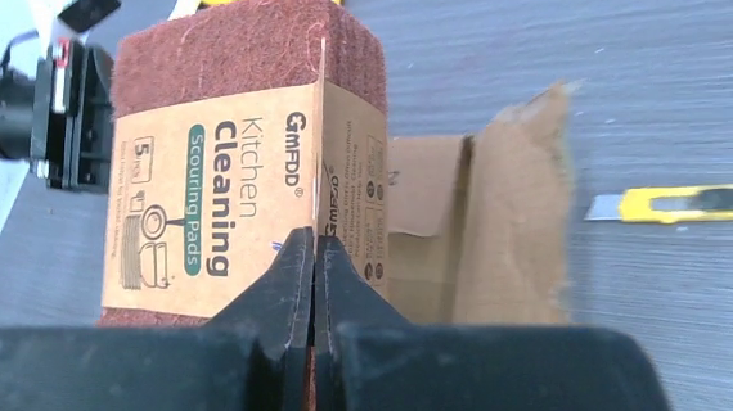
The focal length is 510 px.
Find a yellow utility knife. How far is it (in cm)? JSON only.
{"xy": [648, 204], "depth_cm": 32.3}
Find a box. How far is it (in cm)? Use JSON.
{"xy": [477, 204], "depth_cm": 38.2}
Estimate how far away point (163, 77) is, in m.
0.190
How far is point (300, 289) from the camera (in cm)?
9.8
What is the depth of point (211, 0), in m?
0.531
